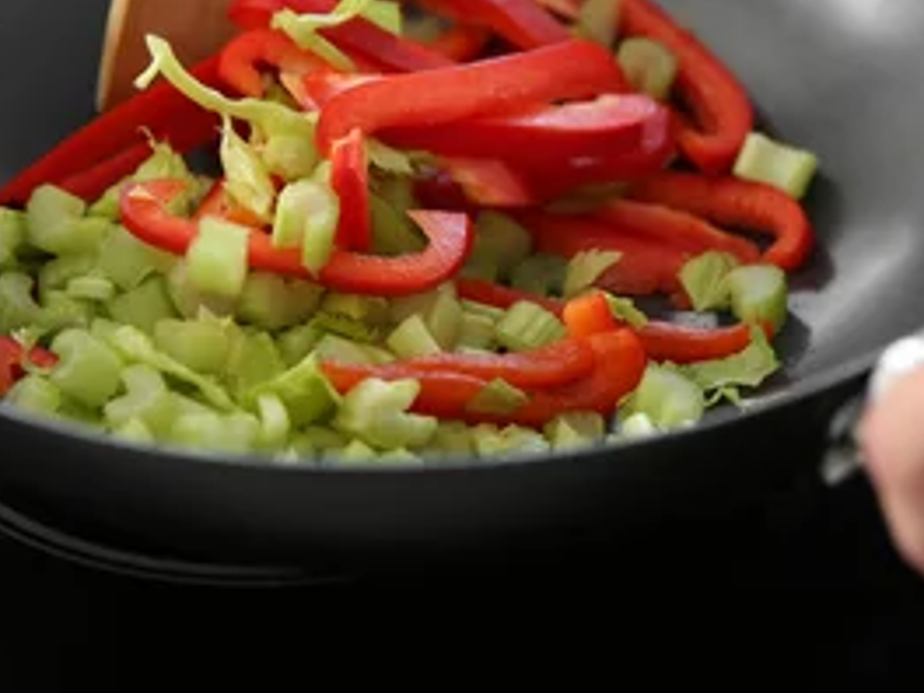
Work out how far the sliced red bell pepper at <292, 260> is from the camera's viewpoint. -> 85.5 cm
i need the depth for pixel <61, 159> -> 91.9 cm
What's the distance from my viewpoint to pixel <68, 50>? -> 96.3 cm
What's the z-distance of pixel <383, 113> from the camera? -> 89.0 cm
